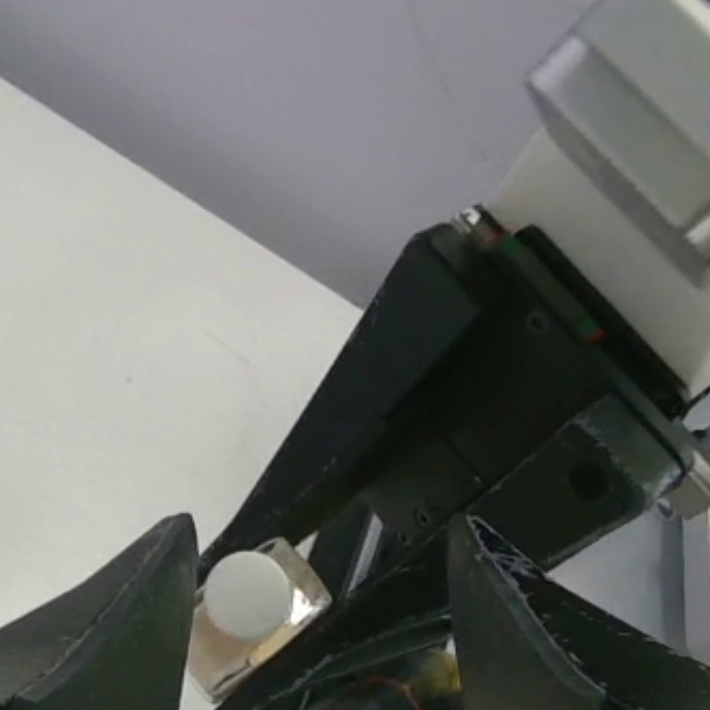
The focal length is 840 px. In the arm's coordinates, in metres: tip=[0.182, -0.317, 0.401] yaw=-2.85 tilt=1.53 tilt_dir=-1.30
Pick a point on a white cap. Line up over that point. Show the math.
White cap: pixel (247, 593)
Where the gripper would land: (238, 608)
Offset right in the picture ≈ 0.002 m
Offset up in the picture ≈ 0.004 m
Picture right, in the arm's axes = (cos(yaw), sin(yaw)) = (cos(-2.85), sin(-2.85)) = (-0.958, -0.287)
Picture up, in the arm's axes = (-sin(yaw), cos(yaw)) = (0.287, -0.958)
Move = offset right * picture right + offset up * picture up = 0.002 * (-0.958, -0.287) + 0.004 * (0.287, -0.958) = (-0.001, -0.004) m
Target = tip + move = (0.182, -0.317) + (-0.001, -0.004) = (0.181, -0.321) m
Distance to move = sqrt((-0.001)^2 + (-0.004)^2) = 0.004 m
Lined up already (within 0.02 m)? 0.004 < 0.02, so yes
